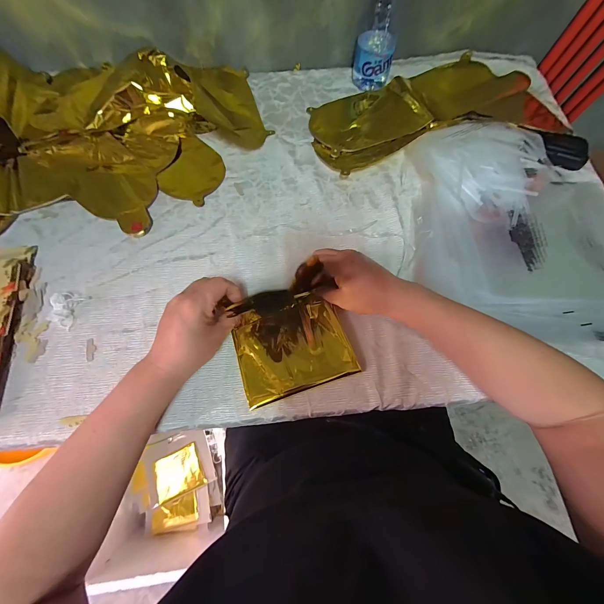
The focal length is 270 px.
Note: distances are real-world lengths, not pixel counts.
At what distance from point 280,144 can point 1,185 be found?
0.411 meters

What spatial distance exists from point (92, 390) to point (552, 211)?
64.3 cm

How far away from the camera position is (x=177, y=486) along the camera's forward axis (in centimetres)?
77.9

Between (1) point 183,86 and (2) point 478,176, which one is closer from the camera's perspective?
(2) point 478,176

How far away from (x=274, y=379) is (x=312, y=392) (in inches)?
1.77

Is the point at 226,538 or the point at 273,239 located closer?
the point at 226,538

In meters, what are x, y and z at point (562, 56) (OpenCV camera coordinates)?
(0.508, -0.478, 0.520)

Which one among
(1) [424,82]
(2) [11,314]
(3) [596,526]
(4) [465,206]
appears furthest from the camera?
(1) [424,82]

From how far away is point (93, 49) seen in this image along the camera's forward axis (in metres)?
0.450

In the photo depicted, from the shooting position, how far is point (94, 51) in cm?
45.2

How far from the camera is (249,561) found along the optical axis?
189mm

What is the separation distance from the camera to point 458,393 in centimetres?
31.0

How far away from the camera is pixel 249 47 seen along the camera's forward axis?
1.546 feet

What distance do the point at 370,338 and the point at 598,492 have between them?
0.700 feet

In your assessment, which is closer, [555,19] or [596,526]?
[596,526]

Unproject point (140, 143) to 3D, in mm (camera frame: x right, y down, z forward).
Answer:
(-256, -252, 422)

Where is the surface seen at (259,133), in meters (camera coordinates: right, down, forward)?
(-0.072, -0.284, 0.450)

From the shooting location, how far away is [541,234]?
14.75 inches

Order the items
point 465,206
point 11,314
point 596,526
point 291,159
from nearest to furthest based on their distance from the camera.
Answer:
point 596,526 → point 11,314 → point 465,206 → point 291,159

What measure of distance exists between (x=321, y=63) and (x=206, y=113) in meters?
0.250

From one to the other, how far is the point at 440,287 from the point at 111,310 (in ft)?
1.396

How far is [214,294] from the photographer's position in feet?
0.909

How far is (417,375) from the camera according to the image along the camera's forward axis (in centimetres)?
31.6
